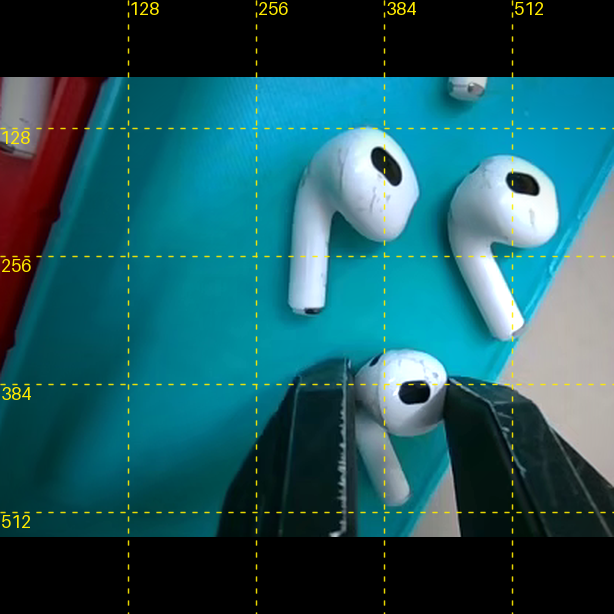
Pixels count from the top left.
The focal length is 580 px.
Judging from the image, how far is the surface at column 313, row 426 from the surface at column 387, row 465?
Roughly 0.033 m.
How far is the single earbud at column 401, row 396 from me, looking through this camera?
The single earbud at column 401, row 396 sits about 0.091 m away.
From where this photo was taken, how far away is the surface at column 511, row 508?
Approximately 0.064 m.
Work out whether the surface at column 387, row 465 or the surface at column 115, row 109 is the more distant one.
Looks like the surface at column 387, row 465.
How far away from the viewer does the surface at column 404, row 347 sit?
Estimated at 0.096 m.
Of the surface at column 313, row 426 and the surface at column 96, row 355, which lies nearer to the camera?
The surface at column 313, row 426.
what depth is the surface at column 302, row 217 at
It's about 0.095 m away.
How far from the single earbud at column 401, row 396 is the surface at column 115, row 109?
Just about 0.056 m.
